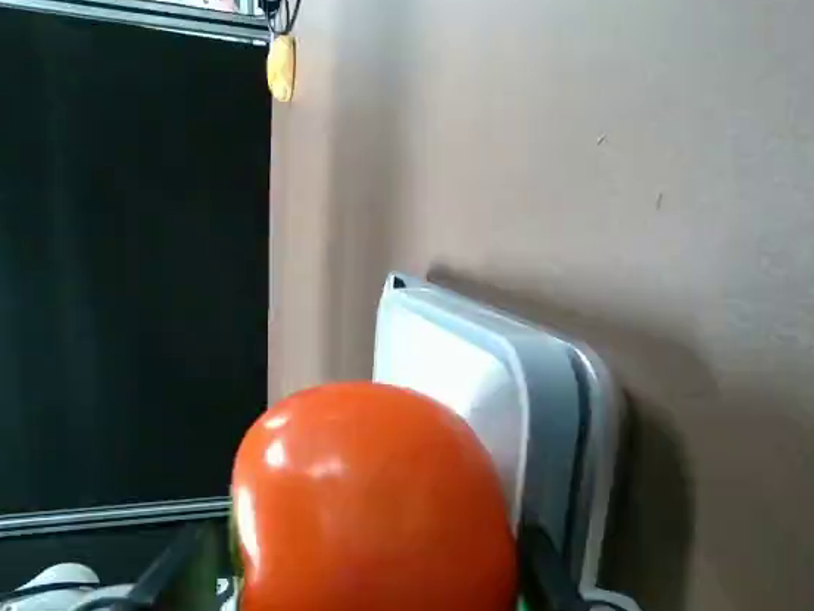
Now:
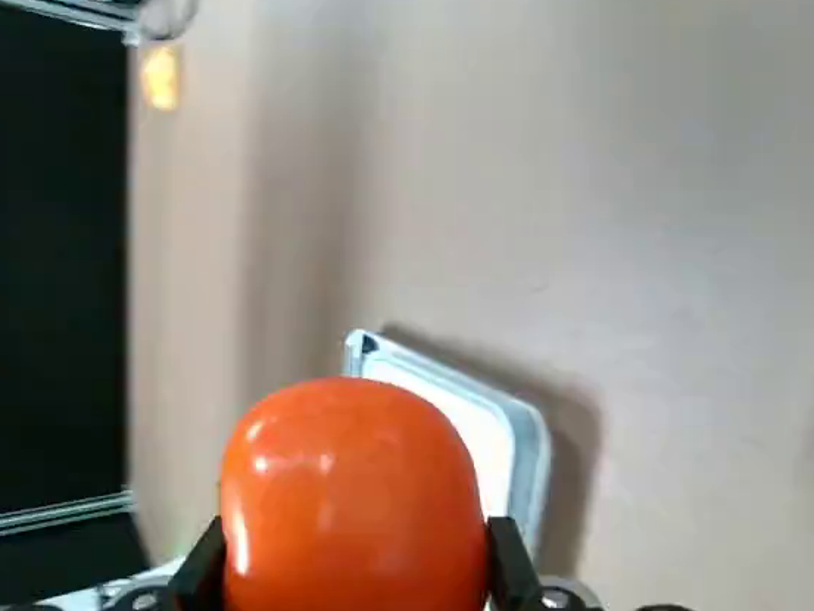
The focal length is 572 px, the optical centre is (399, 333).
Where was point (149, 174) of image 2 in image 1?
[277, 172]
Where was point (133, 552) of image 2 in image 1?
hidden
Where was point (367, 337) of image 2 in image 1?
[396, 278]
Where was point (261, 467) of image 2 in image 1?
moved
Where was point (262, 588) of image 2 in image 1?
moved
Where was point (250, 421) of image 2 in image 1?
moved
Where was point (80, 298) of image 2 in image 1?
[220, 298]
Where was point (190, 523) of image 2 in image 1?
hidden
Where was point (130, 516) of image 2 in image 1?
hidden
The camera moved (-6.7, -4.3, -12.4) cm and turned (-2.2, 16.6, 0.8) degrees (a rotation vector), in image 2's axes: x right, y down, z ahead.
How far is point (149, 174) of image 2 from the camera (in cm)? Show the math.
Match in image 1: (277, 172)
Lens distortion: small
With the camera's turn undone = (277, 172) rotated by (2.2, -16.6, -0.8) degrees = (81, 131)
Parallax in x = 81 − 149 = -68 px
Pixels from centre = 81 − 399 = -318 px
Depth = (focal length × move right − pixels from centre × move ahead) / parallax = (572 × (-6.7) − (-318) × (-12.4)) / (-68) = (-3832.4 − 3943.2) / (-68) = -7775.6 / (-68) = 114.3 cm
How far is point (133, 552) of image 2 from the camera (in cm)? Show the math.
Match in image 1: hidden, so can't triangulate
Depth ≈ 136.7 cm
